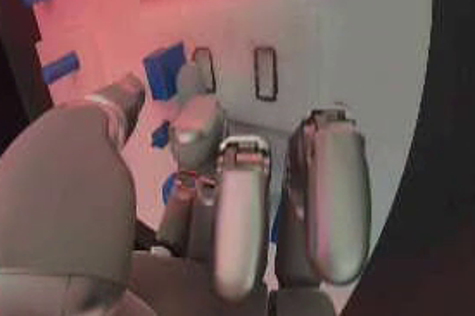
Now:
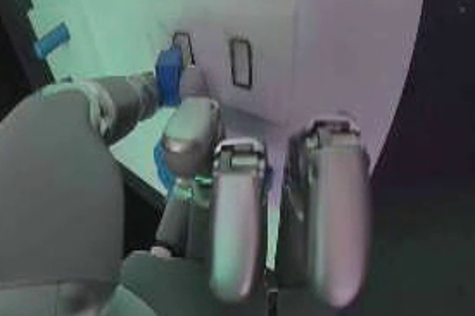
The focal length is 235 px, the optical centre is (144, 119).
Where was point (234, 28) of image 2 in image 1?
[258, 37]
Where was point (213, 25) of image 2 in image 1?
[236, 36]
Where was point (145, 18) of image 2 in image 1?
[163, 38]
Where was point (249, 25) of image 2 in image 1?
[274, 32]
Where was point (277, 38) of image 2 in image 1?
[301, 43]
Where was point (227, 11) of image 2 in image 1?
[250, 21]
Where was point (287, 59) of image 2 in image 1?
[312, 64]
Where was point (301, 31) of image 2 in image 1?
[323, 35]
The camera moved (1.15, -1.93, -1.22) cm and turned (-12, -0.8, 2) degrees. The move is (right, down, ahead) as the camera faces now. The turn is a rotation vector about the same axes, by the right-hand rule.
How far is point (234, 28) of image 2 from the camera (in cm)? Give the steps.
In image 1: (258, 37)
Lens distortion: too large to triangulate
Estimated depth ≈ 10.8 cm
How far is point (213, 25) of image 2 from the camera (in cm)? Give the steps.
In image 1: (236, 36)
Lens distortion: too large to triangulate
Estimated depth ≈ 11.5 cm
